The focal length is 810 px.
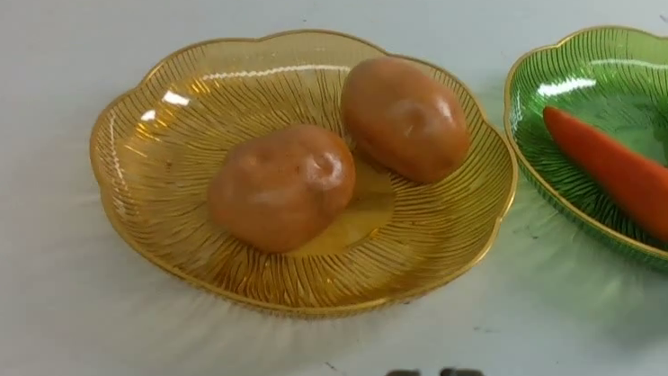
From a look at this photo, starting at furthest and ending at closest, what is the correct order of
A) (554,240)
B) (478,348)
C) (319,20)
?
(319,20) → (554,240) → (478,348)

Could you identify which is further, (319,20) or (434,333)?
(319,20)

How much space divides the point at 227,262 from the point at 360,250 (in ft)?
0.252

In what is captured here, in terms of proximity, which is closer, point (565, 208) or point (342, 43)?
point (565, 208)

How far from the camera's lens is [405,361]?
0.424 meters

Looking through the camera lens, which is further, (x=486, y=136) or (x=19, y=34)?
(x=19, y=34)

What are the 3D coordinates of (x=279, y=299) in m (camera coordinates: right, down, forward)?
(-0.029, 0.059, 0.433)

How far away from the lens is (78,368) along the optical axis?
1.354 ft

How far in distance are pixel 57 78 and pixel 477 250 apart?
1.048 ft

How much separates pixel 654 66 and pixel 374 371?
349mm

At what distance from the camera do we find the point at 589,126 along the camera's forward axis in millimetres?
541

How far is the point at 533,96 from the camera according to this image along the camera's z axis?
572 mm

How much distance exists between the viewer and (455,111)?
48.4 cm

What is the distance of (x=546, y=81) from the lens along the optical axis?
1.909ft

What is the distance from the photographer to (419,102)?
480 mm

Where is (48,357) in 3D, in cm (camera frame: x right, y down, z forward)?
(-14.0, 8.4, 41.6)

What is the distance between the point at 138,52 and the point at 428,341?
317 millimetres

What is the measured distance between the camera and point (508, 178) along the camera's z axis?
477 millimetres

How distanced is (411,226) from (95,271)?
18.1cm

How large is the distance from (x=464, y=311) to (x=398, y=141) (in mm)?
110

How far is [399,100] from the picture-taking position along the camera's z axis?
1.586 feet

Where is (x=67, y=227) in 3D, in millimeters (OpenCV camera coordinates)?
(-150, 23, 482)

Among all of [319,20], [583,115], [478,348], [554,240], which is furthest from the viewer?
[319,20]
